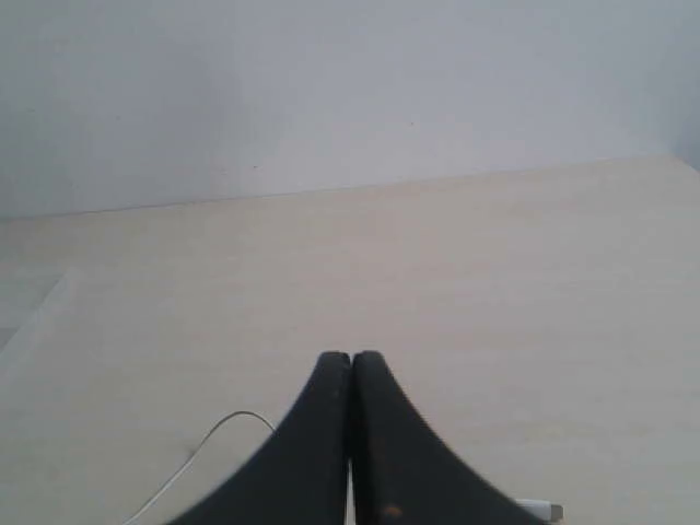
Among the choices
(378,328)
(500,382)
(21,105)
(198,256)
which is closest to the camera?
(500,382)

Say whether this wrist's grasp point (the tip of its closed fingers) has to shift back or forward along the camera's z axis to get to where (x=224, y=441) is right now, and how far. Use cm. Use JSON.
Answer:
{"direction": "forward", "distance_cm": 24.7}

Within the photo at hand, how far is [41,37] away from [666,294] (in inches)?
27.78

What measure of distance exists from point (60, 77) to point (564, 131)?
61.9 centimetres

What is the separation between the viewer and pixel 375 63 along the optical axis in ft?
2.093

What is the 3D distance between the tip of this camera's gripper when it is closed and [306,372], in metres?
0.308

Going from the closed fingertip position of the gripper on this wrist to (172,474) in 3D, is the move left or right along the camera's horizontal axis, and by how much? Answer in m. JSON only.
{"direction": "left", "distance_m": 0.114}

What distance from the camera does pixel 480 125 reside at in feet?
2.217

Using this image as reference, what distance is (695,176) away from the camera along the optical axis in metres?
0.657

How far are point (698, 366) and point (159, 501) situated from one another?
37.3 cm

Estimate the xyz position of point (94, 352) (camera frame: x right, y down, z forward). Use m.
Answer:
(-0.216, 0.095, 0.464)

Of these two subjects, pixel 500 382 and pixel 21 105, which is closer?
pixel 500 382

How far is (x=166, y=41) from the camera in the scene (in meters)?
0.628

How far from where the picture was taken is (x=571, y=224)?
0.581 metres

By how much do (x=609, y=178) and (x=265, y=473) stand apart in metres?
0.695

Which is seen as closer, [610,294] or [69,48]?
[610,294]

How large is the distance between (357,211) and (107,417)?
1.184ft

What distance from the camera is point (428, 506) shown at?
64 mm

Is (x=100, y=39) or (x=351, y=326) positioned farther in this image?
(x=100, y=39)

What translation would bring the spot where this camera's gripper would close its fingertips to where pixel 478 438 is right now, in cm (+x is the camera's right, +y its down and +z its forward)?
(8.2, 9.3, 22.8)

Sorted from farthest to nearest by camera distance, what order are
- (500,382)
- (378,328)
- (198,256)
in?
1. (198,256)
2. (378,328)
3. (500,382)

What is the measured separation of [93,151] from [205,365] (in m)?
0.400

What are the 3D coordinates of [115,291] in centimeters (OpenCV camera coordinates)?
(-23.5, 5.1, 54.8)

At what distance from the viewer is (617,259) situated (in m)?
0.515

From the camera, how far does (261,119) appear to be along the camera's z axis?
26.54 inches

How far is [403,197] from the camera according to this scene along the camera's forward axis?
0.684 m

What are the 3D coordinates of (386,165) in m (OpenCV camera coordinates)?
(0.050, -0.099, 0.705)
